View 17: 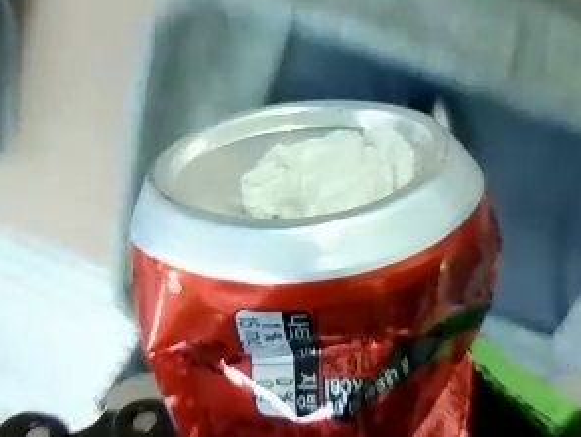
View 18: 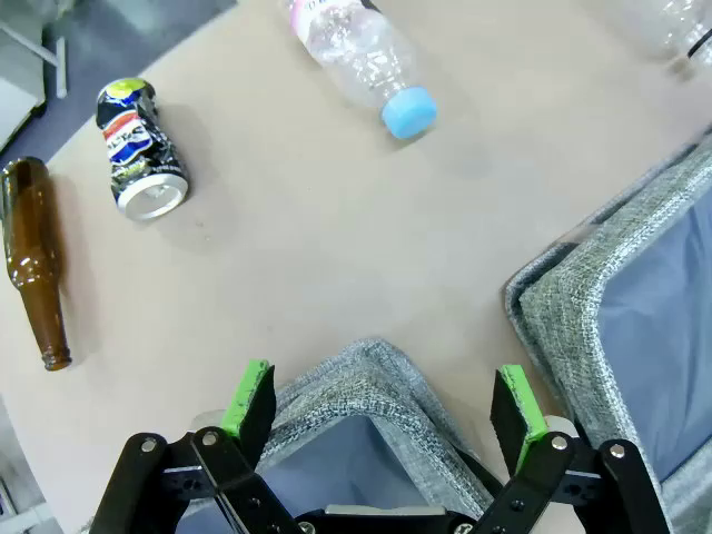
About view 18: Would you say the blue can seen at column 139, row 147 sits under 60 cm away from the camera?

Yes

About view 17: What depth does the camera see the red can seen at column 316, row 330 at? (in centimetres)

8.8 cm

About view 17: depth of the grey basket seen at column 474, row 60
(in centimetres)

22.8 cm

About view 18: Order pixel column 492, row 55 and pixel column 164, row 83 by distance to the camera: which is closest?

Pixel column 492, row 55

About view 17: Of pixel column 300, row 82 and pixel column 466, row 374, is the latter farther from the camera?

No

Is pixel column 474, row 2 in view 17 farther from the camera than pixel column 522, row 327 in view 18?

Yes

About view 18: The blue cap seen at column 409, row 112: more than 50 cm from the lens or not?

No

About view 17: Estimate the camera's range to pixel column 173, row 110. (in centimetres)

32.4 cm

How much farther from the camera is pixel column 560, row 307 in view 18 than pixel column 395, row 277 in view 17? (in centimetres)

6.7 cm

